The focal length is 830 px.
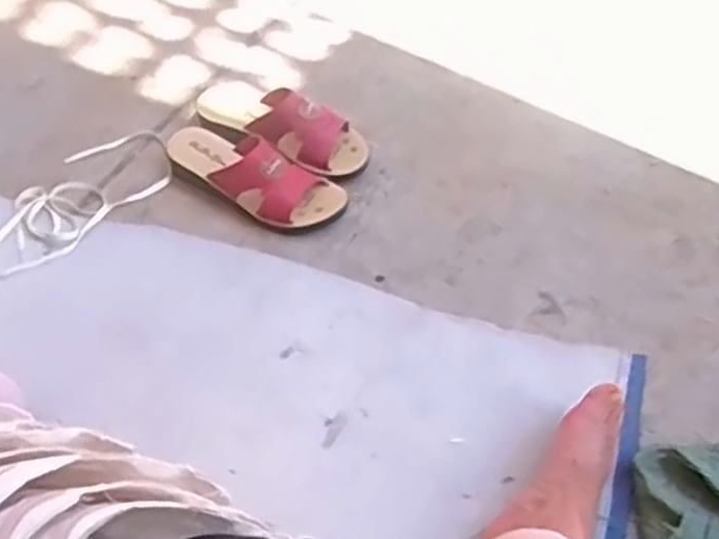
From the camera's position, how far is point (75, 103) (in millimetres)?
1064

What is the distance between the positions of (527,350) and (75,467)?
0.501 meters

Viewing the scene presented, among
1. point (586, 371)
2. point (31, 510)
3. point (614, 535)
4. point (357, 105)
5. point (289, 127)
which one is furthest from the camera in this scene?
point (357, 105)

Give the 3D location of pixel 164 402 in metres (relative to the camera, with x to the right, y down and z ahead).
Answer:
(-0.195, 0.133, 0.823)

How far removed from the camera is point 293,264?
0.921 meters

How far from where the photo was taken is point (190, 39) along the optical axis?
1.150 metres

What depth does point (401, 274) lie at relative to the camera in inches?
36.91

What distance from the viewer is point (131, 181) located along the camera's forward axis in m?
0.999

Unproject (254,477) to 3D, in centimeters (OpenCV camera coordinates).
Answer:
(-10.0, 19.8, 78.5)

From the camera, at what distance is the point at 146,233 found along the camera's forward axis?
94.3 centimetres

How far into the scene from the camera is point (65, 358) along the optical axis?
2.754 ft

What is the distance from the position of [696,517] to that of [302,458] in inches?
14.72

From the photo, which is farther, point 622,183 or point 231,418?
point 622,183

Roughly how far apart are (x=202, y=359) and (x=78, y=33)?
56.4 cm

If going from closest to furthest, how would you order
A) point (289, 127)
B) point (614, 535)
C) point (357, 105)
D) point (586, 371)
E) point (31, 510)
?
point (31, 510) → point (614, 535) → point (586, 371) → point (289, 127) → point (357, 105)

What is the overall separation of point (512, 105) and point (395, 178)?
8.05 inches

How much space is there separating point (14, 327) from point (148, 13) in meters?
0.536

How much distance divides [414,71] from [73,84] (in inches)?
17.93

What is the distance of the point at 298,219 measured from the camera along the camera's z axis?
3.083ft

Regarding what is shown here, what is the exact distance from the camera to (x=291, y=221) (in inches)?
36.69

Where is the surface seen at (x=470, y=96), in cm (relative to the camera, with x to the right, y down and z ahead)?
(14.8, -23.1, 110.7)

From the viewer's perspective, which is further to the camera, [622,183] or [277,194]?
[622,183]

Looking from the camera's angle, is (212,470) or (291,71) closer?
(212,470)
